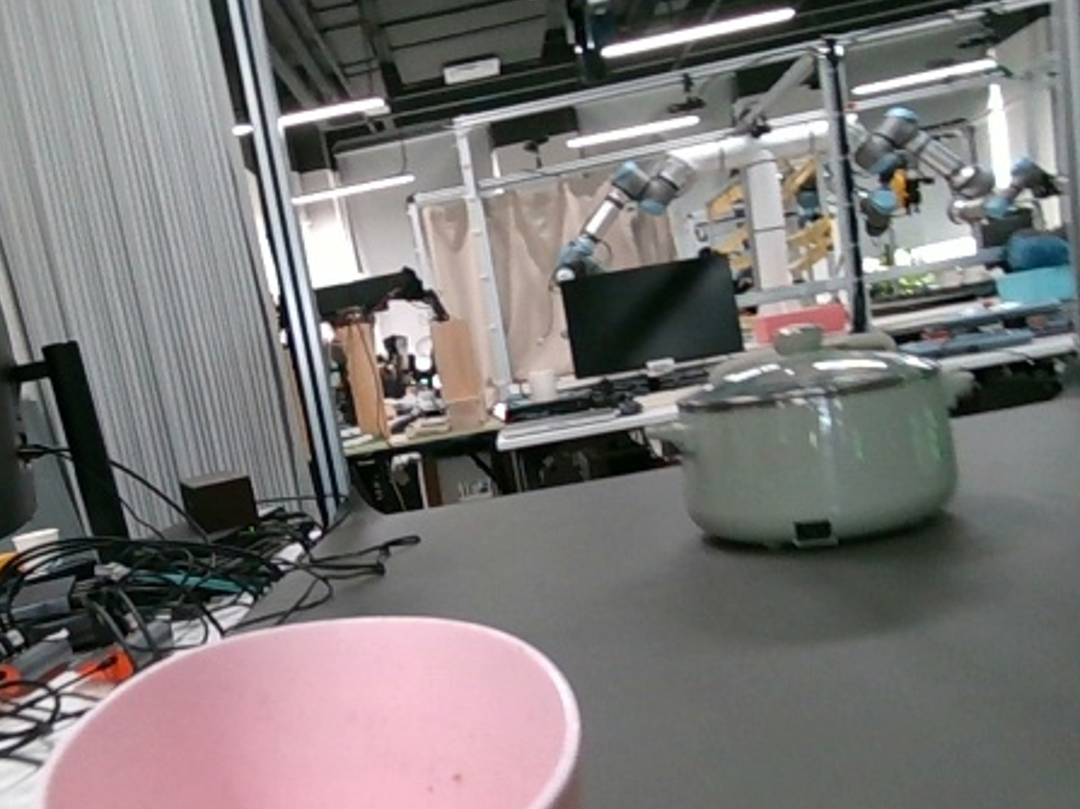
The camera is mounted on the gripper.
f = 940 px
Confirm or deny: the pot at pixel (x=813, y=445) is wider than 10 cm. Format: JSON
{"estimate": true}
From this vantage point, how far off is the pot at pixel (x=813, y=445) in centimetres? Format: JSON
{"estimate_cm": 79.6}
